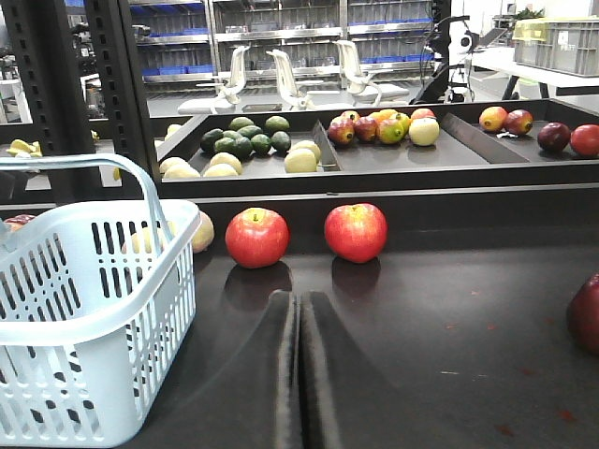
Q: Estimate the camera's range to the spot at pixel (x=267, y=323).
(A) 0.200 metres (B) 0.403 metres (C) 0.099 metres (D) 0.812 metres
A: (C)
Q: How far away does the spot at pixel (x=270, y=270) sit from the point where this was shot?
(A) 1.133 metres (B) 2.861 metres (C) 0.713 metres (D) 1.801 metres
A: (C)
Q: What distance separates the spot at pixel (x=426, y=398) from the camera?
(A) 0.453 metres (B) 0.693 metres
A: (A)
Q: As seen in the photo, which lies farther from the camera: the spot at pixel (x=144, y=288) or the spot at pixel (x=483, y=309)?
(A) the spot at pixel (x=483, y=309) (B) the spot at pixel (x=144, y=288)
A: (A)
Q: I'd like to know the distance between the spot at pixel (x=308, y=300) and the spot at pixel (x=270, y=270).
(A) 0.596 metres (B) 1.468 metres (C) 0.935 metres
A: (A)
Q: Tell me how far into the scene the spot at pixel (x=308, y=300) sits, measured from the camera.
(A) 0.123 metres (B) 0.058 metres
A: (A)
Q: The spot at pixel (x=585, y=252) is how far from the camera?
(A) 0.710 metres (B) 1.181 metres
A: (A)
